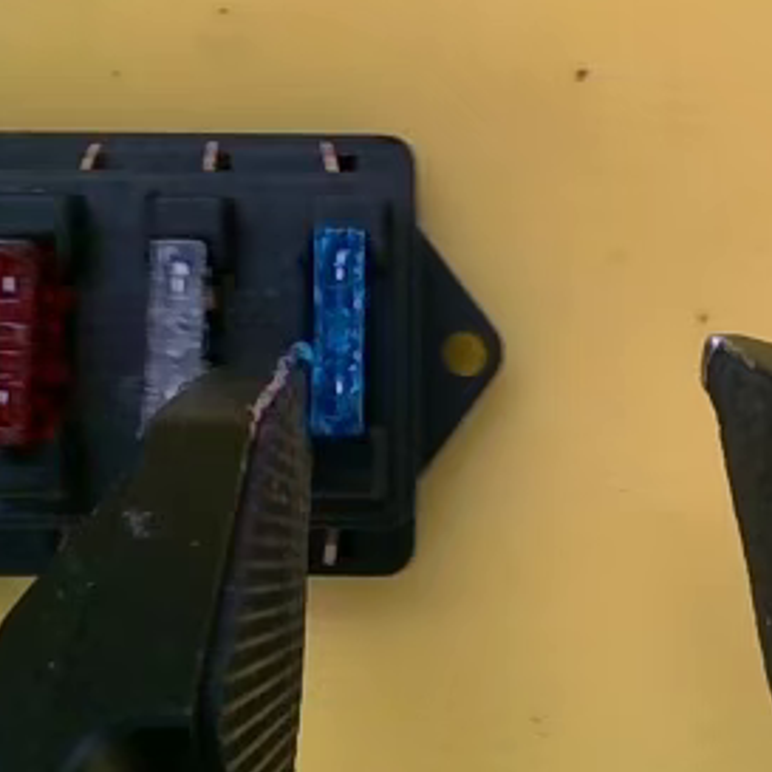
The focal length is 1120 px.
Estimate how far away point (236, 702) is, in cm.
6.4
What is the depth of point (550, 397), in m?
0.140
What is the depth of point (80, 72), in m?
0.148
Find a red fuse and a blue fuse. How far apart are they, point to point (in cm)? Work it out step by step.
Red fuse: pixel (24, 363), depth ~ 12.2 cm
Blue fuse: pixel (337, 383), depth ~ 12.6 cm
Offset in the image plane ~ 3.4 cm
Depth offset = 12.6 - 12.2 = 0.4 cm
Distance = sqrt(offset in the image plane**2 + depth offset**2) = sqrt(3.4**2 + 0.4**2) = 3.4 cm
